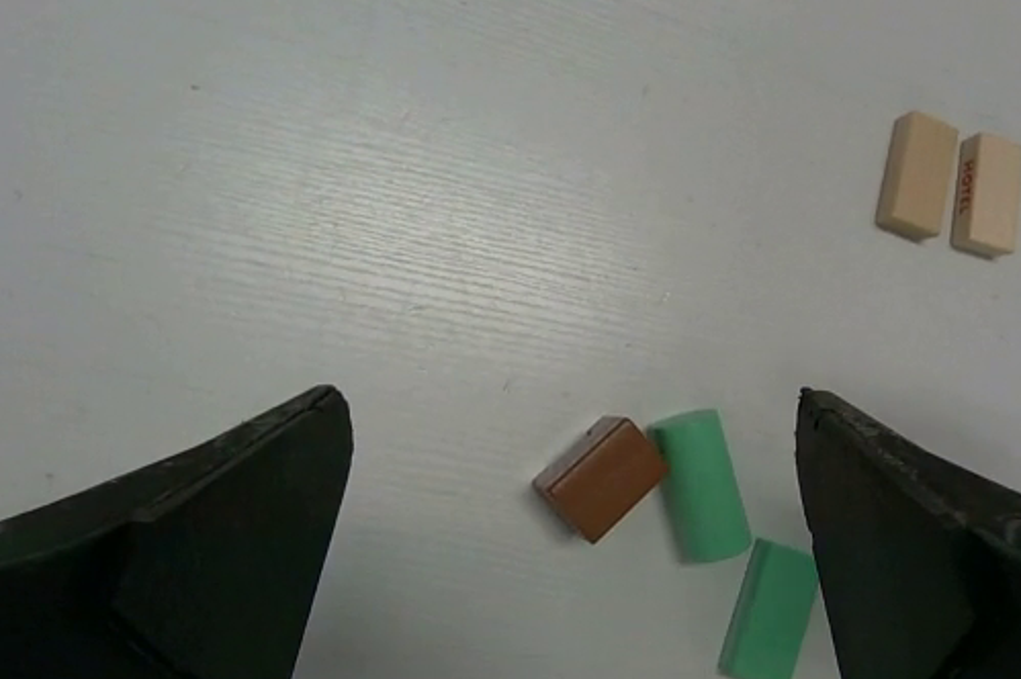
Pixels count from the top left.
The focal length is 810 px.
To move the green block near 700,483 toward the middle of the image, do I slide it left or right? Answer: left
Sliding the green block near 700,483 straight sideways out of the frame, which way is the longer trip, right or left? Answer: left
